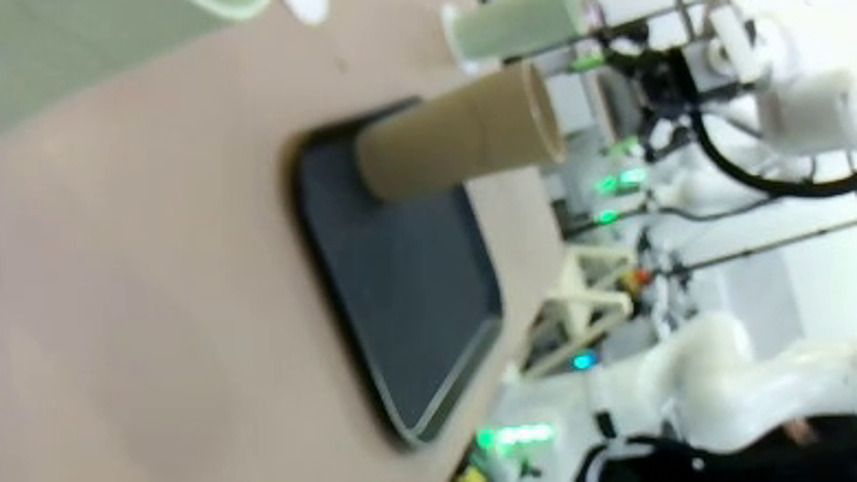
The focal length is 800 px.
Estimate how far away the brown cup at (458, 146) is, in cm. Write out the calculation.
True size ≈ 7.0 cm
Edges: (442, 94), (469, 178)
Size in pixels = √((469 − 442)² + (178 − 94)²) = 88 px
Distance = focal length × true size ÷ size in pixels = 800 × 7.0 ÷ 88 = 63.6 cm
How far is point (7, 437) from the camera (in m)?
0.284
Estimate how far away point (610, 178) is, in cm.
259.7
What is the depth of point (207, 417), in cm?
41.0
